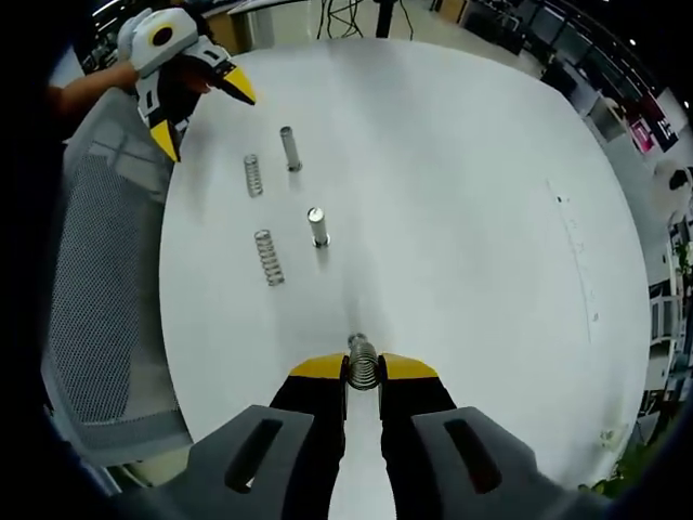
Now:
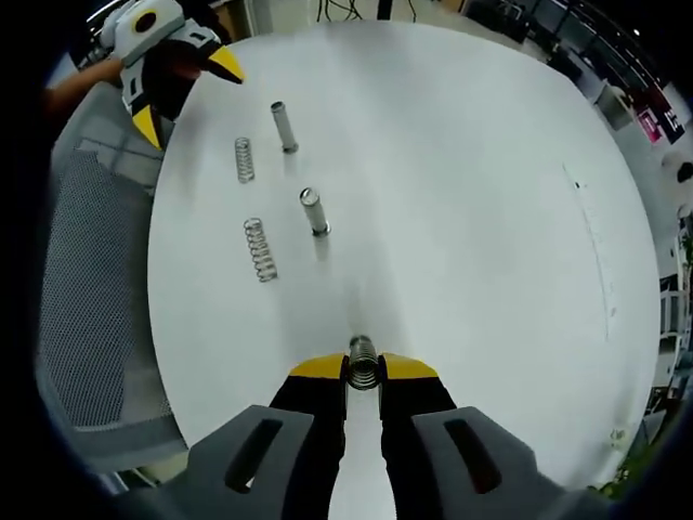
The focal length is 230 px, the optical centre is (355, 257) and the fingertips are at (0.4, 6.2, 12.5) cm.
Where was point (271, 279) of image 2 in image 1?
[278, 284]
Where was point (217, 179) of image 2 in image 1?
[227, 192]
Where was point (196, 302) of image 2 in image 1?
[207, 304]
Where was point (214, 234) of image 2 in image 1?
[225, 243]
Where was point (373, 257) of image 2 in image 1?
[367, 266]
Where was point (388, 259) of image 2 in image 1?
[380, 269]
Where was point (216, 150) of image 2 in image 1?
[225, 164]
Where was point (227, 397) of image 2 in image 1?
[231, 393]
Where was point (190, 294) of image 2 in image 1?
[200, 296]
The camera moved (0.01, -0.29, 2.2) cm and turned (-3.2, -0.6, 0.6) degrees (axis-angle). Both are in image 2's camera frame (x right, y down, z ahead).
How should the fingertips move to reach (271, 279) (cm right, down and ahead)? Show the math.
Same point in image 1: (278, 284)
Lens distortion: small
Without the rotation = (278, 284) rotated by (3.2, 0.6, -0.6) degrees = (281, 272)
Parallax in x = 281 − 271 = 10 px
Pixels from centre = 281 − 355 = -74 px
Depth = (focal length × move right − pixels from centre × move ahead) / parallax = (230 × 0.01 − (-74) × 2.2) / 10 = (2.3 − (-162.8)) / 10 = 165.1 / 10 = 16.5 cm
Right of the camera ≈ -6.4 cm
Down from the camera ≈ 1.7 cm
From the fingertips = (right, down, depth) − fingertips = (-6.4, 1.7, 16.5) − (0.4, 6.2, 12.5) = (-6.8, -4.5, 4.0) cm
Between the fingers? no
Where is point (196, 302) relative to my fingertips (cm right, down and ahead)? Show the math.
Same point in image 1: (207, 304)
Lens distortion: too large to triangulate
Depth by eye ≈ 16.4 cm
Right of the camera ≈ -13.9 cm
Down from the camera ≈ 4.0 cm
From the fingertips = (right, down, depth) − fingertips = (-13.9, 4.0, 16.4) − (0.4, 6.2, 12.5) = (-14.3, -2.2, 3.9) cm
Between the fingers? no
